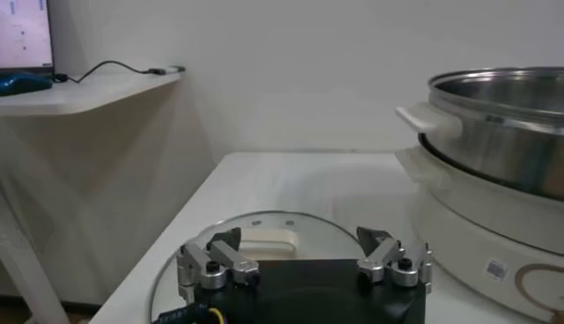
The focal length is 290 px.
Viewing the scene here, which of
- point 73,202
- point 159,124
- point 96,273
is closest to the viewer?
point 159,124

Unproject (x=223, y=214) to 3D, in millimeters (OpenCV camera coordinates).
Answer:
(-109, 88, 512)

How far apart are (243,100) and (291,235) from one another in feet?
1.478

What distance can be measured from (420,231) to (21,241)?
1.060 meters

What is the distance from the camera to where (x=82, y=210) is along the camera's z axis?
943 mm

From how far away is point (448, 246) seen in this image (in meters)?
0.340

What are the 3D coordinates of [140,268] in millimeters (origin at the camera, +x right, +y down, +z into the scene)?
(-203, 145, 405)

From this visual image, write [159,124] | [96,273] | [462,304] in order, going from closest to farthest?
[462,304] → [159,124] → [96,273]

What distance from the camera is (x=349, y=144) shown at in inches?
28.47

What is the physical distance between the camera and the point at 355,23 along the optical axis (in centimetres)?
60.9

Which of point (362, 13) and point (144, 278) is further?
point (362, 13)

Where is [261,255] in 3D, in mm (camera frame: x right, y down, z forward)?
(-30, 115, 366)

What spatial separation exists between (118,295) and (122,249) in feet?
2.399

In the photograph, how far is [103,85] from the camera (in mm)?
546

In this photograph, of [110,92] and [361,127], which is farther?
[361,127]

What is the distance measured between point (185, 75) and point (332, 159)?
416 millimetres

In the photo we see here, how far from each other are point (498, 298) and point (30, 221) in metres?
1.316

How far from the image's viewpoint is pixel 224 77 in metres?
0.701

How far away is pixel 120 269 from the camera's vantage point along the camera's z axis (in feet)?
3.423

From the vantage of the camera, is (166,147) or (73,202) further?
(73,202)

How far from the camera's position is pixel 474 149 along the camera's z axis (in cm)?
27.9

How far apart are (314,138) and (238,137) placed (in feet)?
0.648

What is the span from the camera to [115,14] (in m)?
0.681
